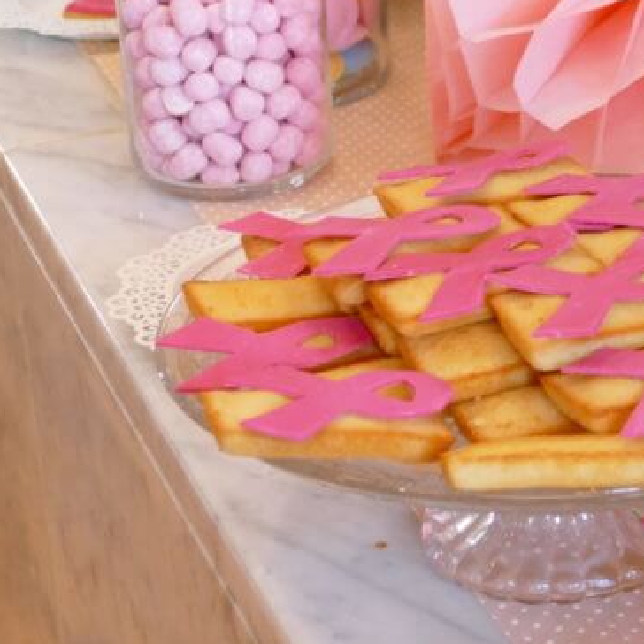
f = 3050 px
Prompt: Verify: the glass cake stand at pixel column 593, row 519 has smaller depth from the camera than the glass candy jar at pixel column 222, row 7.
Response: yes

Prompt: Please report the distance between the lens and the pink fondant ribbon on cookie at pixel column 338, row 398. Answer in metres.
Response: The image puts the pink fondant ribbon on cookie at pixel column 338, row 398 at a depth of 1.16 m.

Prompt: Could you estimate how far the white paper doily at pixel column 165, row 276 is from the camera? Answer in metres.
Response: From where the picture was taken, the white paper doily at pixel column 165, row 276 is about 1.44 m away.

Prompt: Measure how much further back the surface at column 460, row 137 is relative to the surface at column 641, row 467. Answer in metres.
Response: The surface at column 460, row 137 is farther from the camera than the surface at column 641, row 467 by 0.41 m.

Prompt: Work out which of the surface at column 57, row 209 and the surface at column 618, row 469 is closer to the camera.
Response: Between the surface at column 57, row 209 and the surface at column 618, row 469, the one closer to the camera is the surface at column 618, row 469.

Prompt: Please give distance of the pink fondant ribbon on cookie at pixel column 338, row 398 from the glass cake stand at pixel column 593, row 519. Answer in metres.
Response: Taking depth into account, the pink fondant ribbon on cookie at pixel column 338, row 398 and the glass cake stand at pixel column 593, row 519 are 0.13 m apart.

